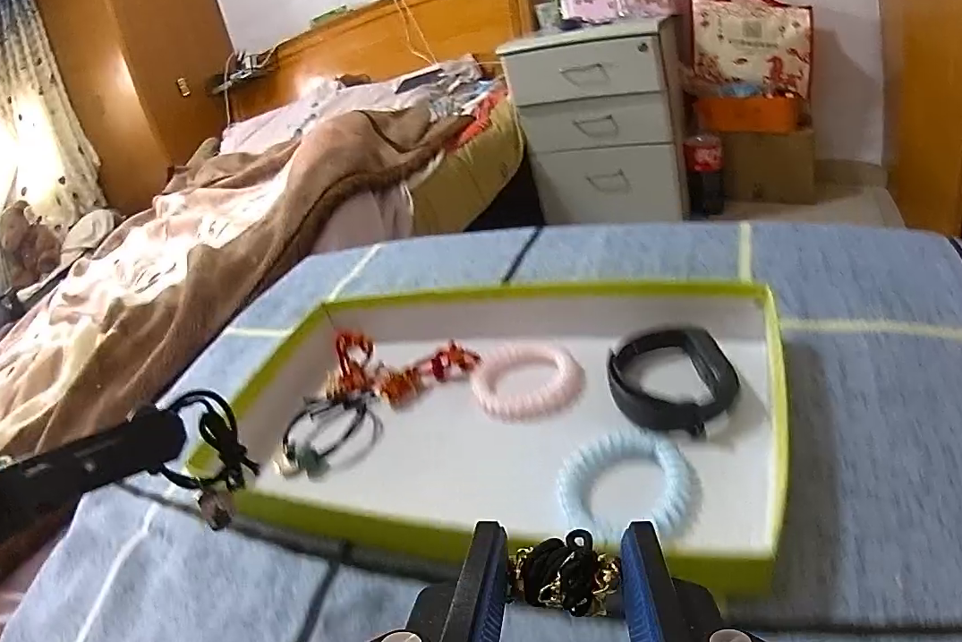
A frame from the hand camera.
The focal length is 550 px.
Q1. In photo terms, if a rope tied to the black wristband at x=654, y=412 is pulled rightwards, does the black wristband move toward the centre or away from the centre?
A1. away from the centre

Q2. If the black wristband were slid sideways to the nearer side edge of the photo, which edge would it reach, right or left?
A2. right

